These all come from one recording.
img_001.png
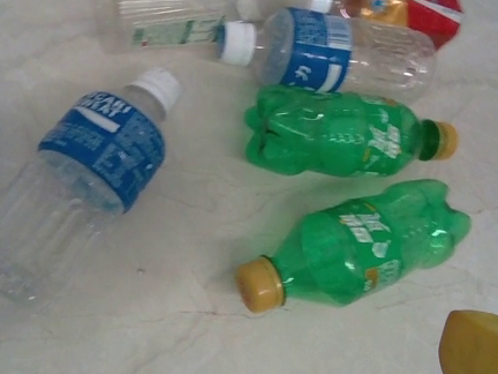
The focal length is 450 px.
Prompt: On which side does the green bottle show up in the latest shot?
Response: Right.

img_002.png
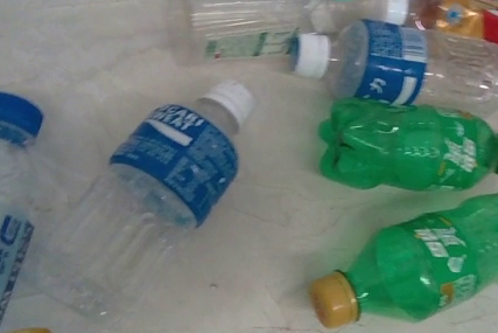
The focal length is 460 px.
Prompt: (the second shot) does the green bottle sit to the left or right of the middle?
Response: Right.

